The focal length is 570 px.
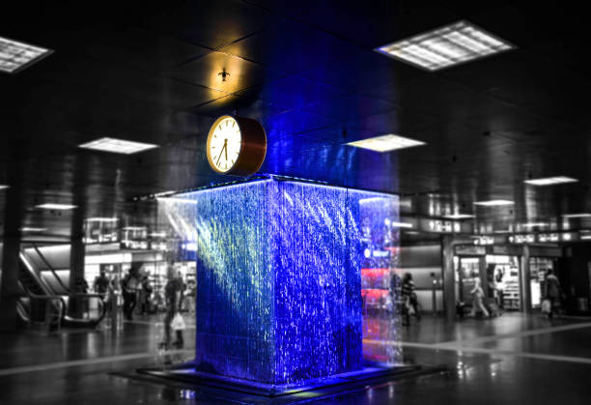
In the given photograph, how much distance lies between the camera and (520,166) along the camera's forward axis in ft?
29.2

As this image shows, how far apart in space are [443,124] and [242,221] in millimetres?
3218

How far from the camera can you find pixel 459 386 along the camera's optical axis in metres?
7.61

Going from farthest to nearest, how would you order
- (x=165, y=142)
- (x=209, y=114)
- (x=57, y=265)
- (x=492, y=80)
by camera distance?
(x=57, y=265)
(x=165, y=142)
(x=209, y=114)
(x=492, y=80)

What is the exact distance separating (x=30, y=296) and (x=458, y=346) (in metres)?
12.7

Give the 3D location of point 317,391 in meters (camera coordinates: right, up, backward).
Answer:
(0.28, -2.41, -7.23)

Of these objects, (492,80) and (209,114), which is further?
(209,114)

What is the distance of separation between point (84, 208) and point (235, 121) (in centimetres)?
886

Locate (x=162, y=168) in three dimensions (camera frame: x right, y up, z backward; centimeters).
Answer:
(-201, 51, -856)

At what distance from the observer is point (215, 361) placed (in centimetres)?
846

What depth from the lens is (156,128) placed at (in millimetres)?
6496

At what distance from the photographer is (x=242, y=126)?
515cm

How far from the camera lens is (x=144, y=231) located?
62.0 ft

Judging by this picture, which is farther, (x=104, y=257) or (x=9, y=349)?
(x=104, y=257)

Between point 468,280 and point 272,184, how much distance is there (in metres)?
16.1

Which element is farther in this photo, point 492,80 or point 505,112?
point 505,112

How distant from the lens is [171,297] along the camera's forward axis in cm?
1165

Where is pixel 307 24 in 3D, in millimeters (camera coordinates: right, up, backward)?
(83, 1224, -3906)

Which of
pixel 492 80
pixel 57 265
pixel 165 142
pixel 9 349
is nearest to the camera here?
pixel 492 80

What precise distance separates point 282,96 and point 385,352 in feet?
22.5

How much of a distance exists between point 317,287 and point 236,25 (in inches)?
199

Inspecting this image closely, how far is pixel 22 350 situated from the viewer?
12.2 m

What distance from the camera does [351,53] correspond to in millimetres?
4430
